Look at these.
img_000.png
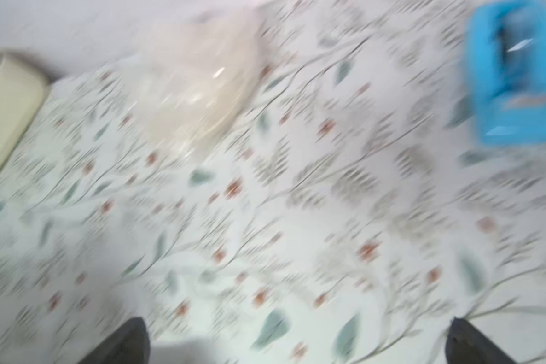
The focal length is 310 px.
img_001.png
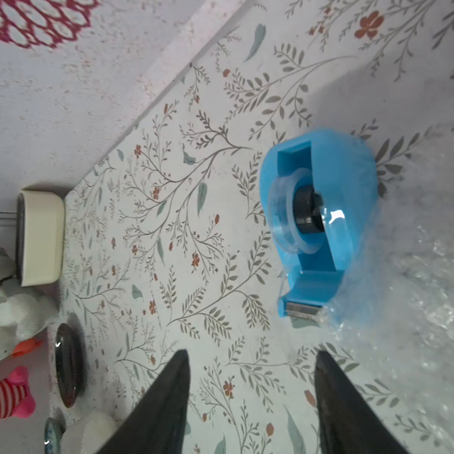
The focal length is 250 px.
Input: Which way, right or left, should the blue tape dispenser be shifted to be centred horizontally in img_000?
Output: Left.
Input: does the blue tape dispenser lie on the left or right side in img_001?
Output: Right.
